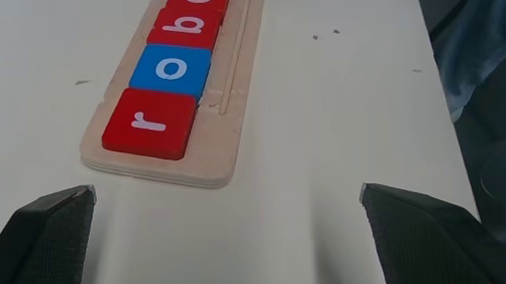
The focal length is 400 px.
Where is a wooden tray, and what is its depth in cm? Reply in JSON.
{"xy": [207, 165], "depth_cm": 15.3}
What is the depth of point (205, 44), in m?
0.19
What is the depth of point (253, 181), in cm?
15.7
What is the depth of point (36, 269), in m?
0.07
